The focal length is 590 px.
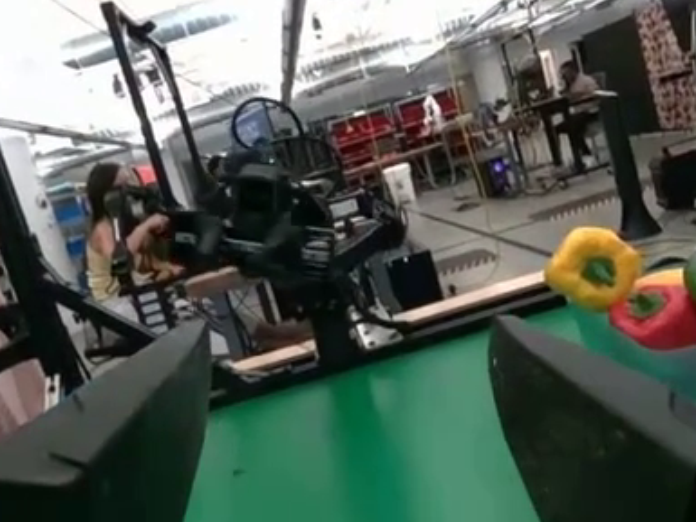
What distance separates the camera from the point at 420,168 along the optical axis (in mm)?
5120

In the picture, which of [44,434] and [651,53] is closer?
[44,434]

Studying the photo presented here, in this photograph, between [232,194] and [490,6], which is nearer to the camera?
[232,194]

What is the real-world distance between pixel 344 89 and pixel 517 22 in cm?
152.6

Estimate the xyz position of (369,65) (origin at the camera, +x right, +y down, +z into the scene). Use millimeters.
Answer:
(165, -1601, 4777)

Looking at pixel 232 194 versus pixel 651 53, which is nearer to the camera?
pixel 232 194

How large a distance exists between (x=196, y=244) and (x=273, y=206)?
0.300 feet

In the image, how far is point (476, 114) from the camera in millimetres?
5018

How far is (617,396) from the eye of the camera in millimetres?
75

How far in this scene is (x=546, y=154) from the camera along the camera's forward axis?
501.6 cm

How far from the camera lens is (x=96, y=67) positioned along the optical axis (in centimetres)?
419.7

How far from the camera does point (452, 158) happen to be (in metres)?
5.07

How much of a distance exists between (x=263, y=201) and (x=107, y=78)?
4263 millimetres

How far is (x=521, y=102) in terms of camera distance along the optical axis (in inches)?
193.96

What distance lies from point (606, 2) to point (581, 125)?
3.281 ft

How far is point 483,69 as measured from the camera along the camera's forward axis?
4997 mm

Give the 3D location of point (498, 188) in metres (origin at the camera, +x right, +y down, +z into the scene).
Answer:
(1.257, -0.619, 5.094)

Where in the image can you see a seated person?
(100, 253)
